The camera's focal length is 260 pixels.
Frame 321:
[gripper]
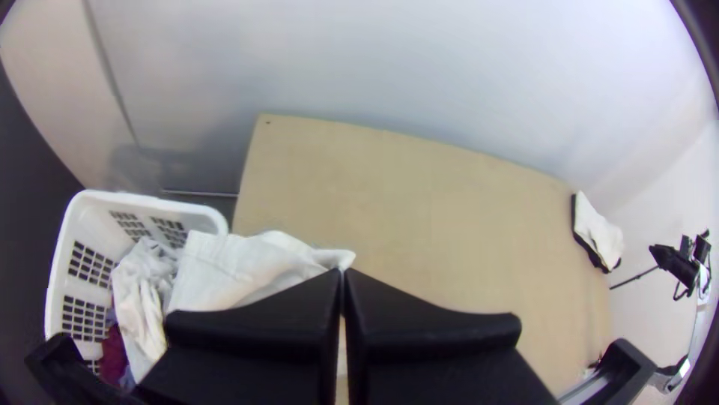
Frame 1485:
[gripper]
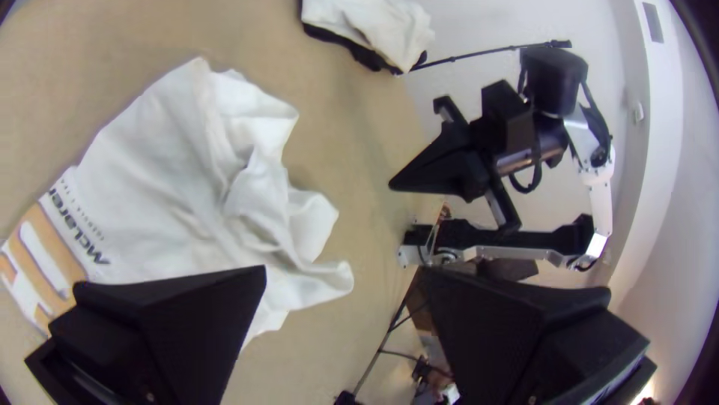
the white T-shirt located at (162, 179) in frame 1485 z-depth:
19 centimeters
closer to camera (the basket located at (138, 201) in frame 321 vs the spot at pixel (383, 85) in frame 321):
the basket located at (138, 201) in frame 321
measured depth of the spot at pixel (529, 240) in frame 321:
52 centimeters
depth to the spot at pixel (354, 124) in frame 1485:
41 centimeters
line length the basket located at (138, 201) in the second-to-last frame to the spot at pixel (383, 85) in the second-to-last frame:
53 centimeters
